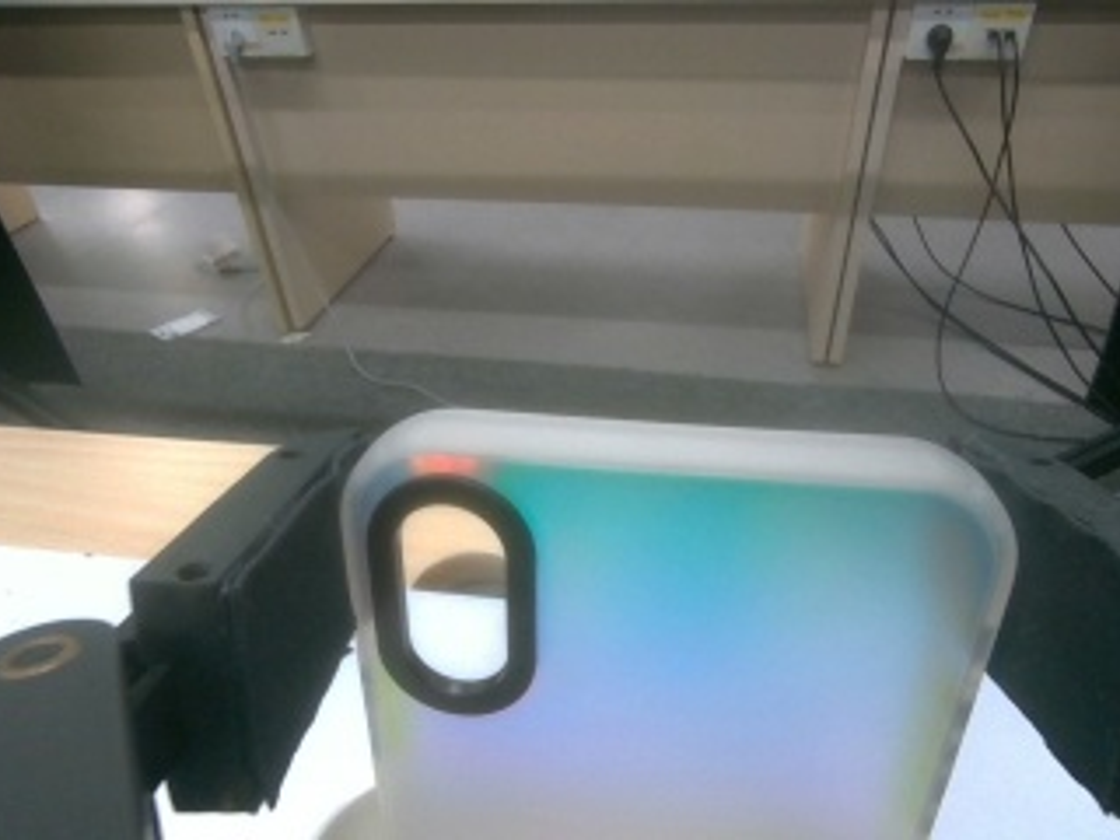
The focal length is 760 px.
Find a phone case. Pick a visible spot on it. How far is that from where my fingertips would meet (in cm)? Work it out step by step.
Where the fingertips would meet: at (641, 480), depth ≈ 11.2 cm
Phone case: at (764, 572), depth ≈ 7.1 cm
Forward = object depth − fingertip depth = 7.1 − 11.2 = -4.1 cm
Right of the fingertips ≈ 0.8 cm
Down from the fingertips ≈ 0.6 cm
Straight-line distance = √(forward² + right² + down²) = √((-4.1)² + 0.8² + 0.6²) = 4.2 cm
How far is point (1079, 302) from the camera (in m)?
1.505
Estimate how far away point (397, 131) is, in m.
1.455
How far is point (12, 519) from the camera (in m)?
0.348
